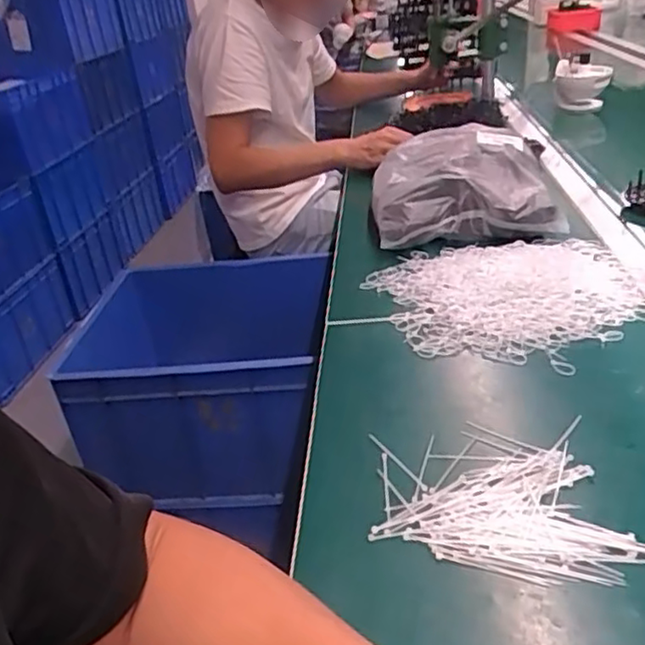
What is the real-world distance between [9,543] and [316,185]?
3.944ft

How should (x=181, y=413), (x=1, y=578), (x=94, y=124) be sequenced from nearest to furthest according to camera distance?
(x=1, y=578) → (x=181, y=413) → (x=94, y=124)

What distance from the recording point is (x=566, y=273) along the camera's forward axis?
726 mm

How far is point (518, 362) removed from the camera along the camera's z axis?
619 mm

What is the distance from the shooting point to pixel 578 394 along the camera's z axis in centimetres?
56.7

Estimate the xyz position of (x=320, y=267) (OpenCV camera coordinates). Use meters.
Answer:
(-0.004, -0.112, 1.344)

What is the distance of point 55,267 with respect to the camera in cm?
219.8

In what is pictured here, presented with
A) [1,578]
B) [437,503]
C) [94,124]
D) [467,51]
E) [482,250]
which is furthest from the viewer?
[94,124]

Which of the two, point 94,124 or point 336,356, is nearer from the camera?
point 336,356

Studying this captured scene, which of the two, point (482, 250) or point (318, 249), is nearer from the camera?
point (482, 250)

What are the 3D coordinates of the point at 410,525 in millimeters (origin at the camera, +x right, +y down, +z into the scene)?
(61, 142, 456)

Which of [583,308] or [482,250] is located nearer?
[583,308]

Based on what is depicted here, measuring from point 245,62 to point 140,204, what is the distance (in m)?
1.77

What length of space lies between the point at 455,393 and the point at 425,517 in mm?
159

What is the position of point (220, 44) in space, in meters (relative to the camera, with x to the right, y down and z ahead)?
(-0.183, -0.497, 1.171)

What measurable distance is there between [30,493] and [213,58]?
1042 mm

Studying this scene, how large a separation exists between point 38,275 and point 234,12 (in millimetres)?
1265

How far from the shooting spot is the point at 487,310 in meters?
0.69

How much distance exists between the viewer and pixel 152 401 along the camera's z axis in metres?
1.04

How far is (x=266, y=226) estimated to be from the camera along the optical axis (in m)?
1.41

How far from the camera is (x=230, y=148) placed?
4.062 feet

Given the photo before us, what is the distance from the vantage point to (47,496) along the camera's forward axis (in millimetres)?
317

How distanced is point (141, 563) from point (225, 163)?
3.266ft
